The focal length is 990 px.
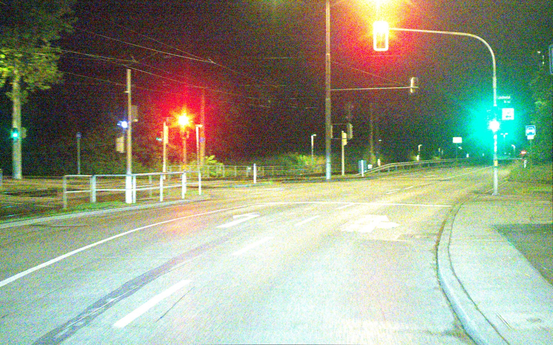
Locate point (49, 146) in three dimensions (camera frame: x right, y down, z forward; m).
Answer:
(-16.30, -1.63, 71.32)

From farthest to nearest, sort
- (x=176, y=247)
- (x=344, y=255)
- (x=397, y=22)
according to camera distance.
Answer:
1. (x=397, y=22)
2. (x=176, y=247)
3. (x=344, y=255)

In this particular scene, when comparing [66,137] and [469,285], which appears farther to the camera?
[66,137]

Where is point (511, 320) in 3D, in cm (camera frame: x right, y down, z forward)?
(211, 134, 879)

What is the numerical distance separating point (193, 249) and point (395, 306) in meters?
5.85

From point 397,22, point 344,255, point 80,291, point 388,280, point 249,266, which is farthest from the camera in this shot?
point 397,22

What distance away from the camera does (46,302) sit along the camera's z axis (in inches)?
400

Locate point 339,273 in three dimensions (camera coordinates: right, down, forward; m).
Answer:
(0.83, 1.34, 12.78)

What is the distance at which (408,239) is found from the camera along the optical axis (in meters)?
18.1

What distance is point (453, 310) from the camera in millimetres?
9927

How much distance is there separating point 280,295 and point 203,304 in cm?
95

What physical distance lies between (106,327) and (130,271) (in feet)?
13.5

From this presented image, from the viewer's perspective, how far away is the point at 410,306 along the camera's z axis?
33.3 feet

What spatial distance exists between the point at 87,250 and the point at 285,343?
26.8ft

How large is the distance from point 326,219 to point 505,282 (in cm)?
1164

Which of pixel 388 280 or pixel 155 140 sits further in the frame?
pixel 155 140

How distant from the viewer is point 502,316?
8.90m

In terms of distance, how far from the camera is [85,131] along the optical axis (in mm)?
74066

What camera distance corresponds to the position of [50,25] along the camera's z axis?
44442mm

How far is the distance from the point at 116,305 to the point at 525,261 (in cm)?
599

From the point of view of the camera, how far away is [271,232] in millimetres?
18814

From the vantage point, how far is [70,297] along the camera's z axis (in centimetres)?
1048

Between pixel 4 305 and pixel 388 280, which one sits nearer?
pixel 4 305
